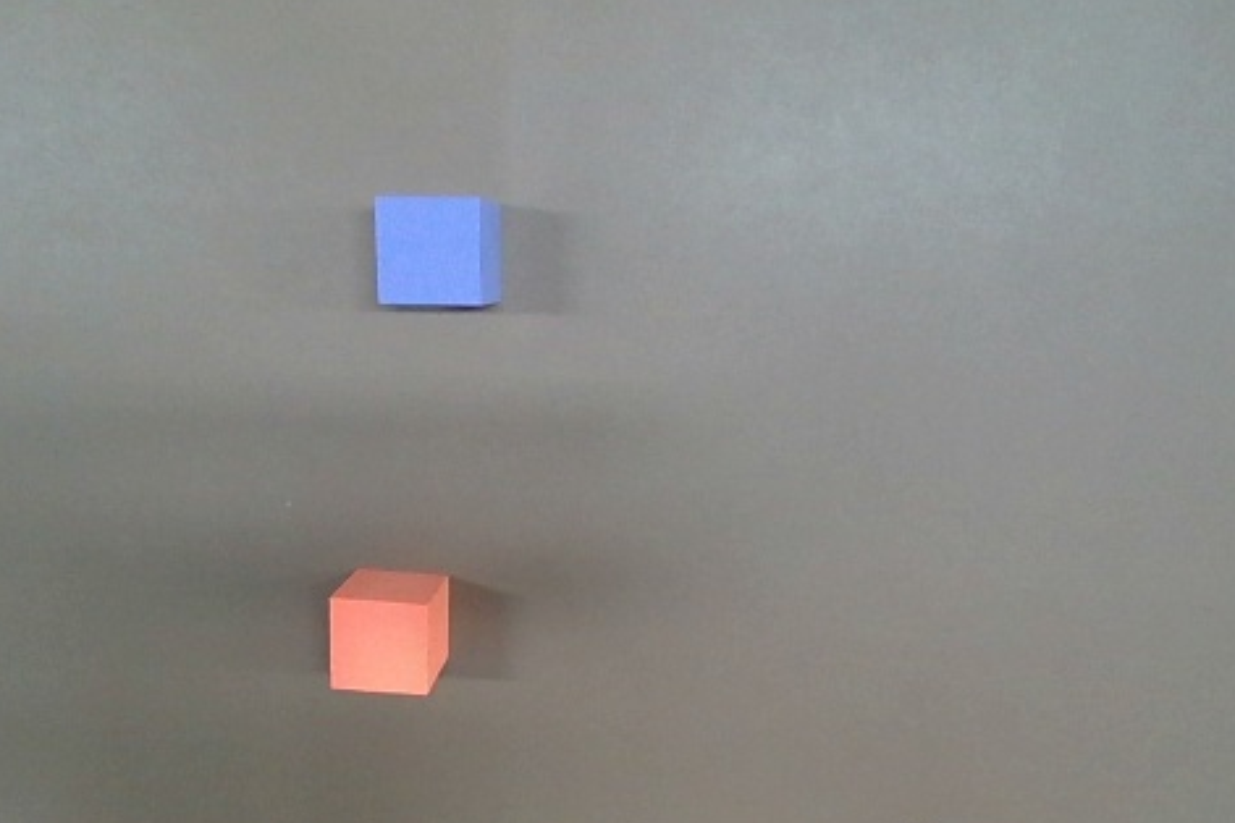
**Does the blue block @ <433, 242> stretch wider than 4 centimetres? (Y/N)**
Y

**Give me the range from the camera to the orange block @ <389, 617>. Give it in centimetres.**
Its depth is about 62.1 centimetres.

